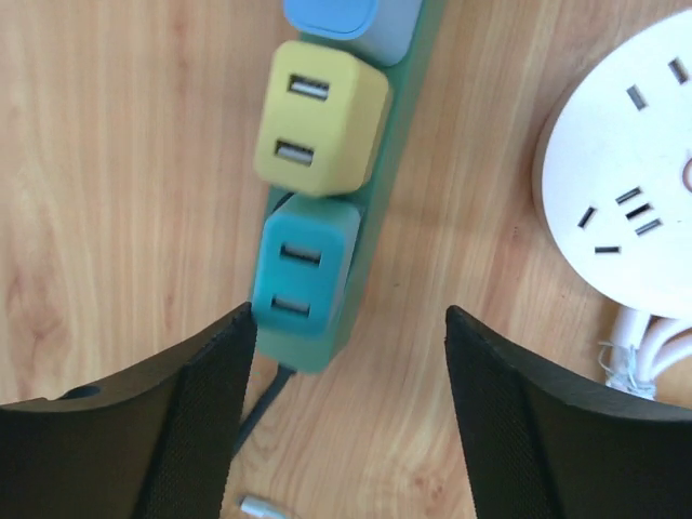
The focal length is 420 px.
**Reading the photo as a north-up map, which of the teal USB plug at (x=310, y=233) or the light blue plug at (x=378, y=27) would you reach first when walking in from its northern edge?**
the light blue plug

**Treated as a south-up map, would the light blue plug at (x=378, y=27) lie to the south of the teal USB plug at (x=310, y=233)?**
yes

